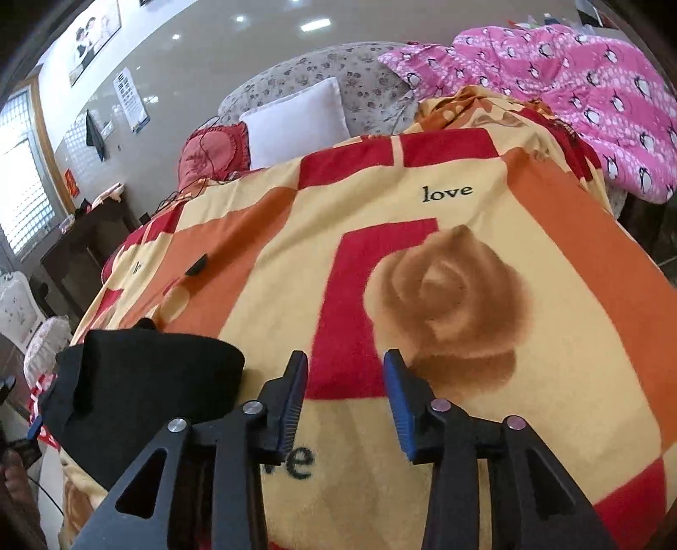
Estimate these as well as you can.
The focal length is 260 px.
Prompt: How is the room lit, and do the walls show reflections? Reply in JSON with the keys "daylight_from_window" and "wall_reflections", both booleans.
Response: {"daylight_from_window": true, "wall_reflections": true}

Prompt: Estimate the real-world distance between the blanket at pixel 444,275 and the white pillow at pixel 296,118. Report lengths in mm. Return JSON.
Response: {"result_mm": 817}

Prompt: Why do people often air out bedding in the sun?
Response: Sunlight and fresh air help dry out moisture and reduce musty smells.

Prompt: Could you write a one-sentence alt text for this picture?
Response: A black two-fingered gripper reaches toward a bed covered with a colourful patterned blanket in a room with shiny walls.

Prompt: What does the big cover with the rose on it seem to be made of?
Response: It seems to be made of a soft, fuzzy fabric such as fleece.

